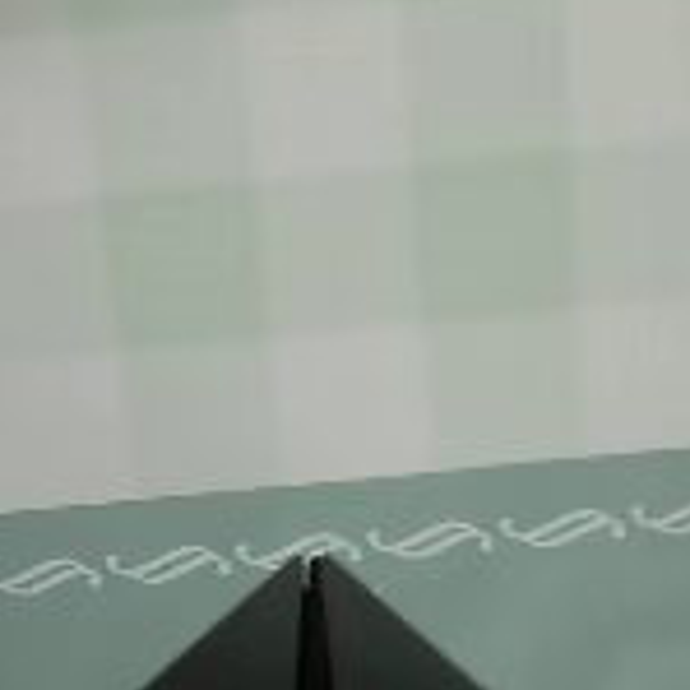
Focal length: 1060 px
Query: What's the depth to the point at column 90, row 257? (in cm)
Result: approximately 28.2 cm
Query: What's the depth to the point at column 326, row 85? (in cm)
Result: approximately 27.9 cm
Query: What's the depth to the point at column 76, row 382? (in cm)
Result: approximately 28.9 cm
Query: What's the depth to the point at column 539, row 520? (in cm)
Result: approximately 30.2 cm
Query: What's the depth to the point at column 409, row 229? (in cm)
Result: approximately 28.6 cm
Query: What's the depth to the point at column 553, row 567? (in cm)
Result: approximately 30.4 cm
